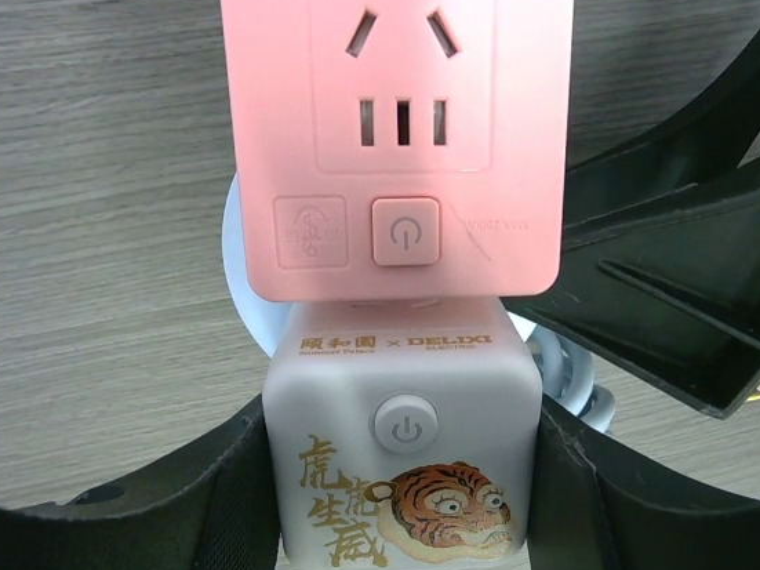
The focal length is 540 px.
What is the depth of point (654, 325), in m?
0.154
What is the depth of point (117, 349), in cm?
21.3
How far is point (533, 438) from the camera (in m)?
0.109
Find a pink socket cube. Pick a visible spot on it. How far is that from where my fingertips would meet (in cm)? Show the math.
Where the fingertips would meet: at (411, 392), depth ~ 14.9 cm
Pink socket cube: at (399, 119), depth ~ 9.4 cm
Forward = object depth - fingertip depth = 9.4 - 14.9 = -5.5 cm
Right of the fingertips ~ -0.1 cm
Down from the fingertips ~ -5.4 cm
Total distance = sqrt(forward**2 + right**2 + down**2) = sqrt((-5.5)**2 + (-0.1)**2 + (-5.4)**2) = 7.7 cm
